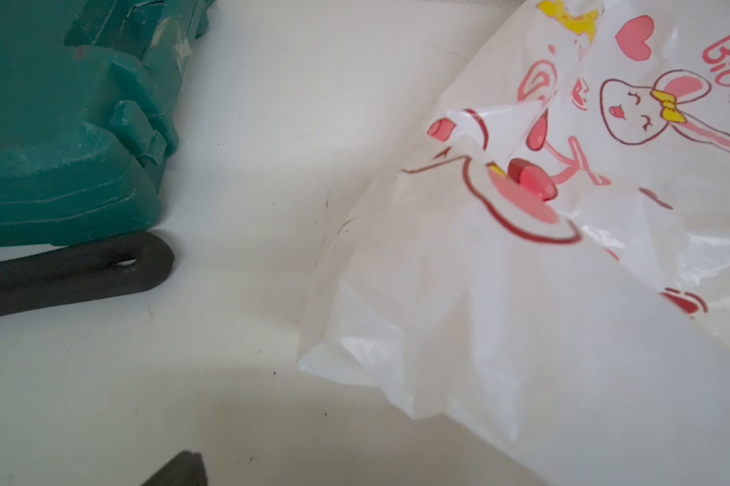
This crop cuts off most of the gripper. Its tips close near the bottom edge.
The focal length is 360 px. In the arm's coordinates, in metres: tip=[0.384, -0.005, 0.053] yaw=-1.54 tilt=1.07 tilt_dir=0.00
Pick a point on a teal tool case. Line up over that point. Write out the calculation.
Teal tool case: pixel (29, 51)
Where the gripper would land: (375, 484)
Gap right in the image: about -0.160 m
Gap up in the image: about 0.157 m
Image right, in the arm's axes = (cos(yaw), sin(yaw)) = (cos(-1.54), sin(-1.54)) = (0.031, -1.000)
Image up, in the arm's axes = (-sin(yaw), cos(yaw)) = (1.000, 0.031)
Move = gap right * image right + gap up * image up = -0.160 * (0.031, -1.000) + 0.157 * (1.000, 0.031) = (0.152, 0.165) m
New position = tip + move = (0.384, -0.005) + (0.152, 0.165) = (0.536, 0.160) m
Distance to move = sqrt(0.152^2 + 0.165^2) = 0.224 m
Lined up before moving (within 0.02 m)? 0.224 >= 0.02, so no
